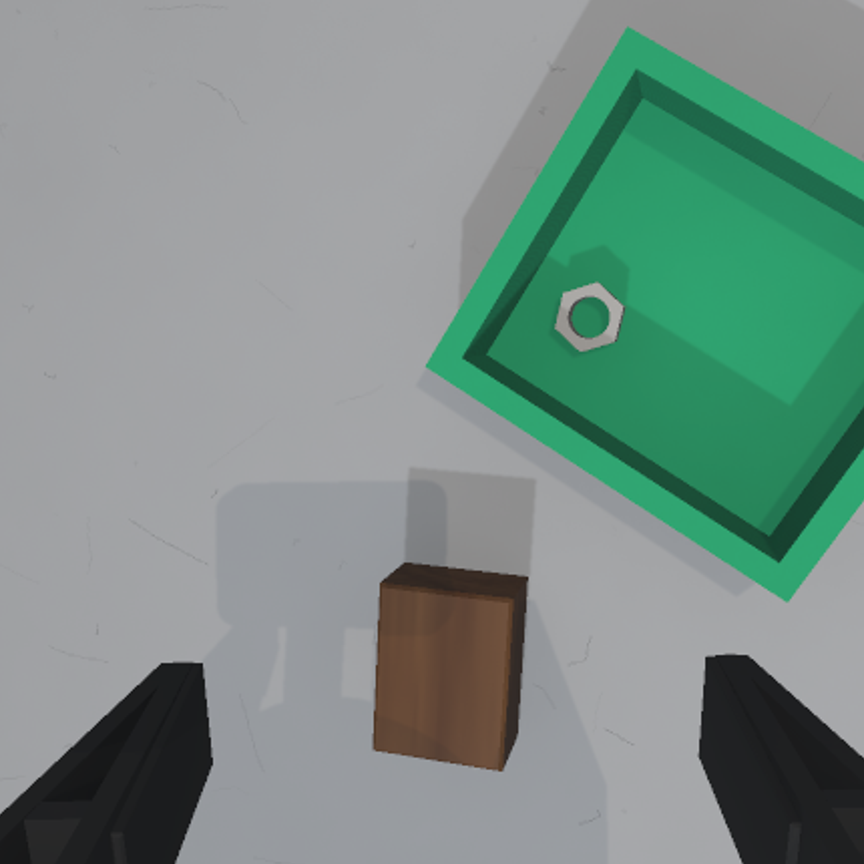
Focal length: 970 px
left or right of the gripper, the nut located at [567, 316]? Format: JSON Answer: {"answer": "right"}
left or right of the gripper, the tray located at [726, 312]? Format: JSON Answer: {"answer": "right"}
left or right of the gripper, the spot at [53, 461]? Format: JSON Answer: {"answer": "left"}
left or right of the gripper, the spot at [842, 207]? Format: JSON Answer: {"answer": "right"}
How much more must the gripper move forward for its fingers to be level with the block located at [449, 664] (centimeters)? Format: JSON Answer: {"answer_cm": 12.2}
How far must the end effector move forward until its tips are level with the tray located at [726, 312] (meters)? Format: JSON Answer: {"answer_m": 0.144}
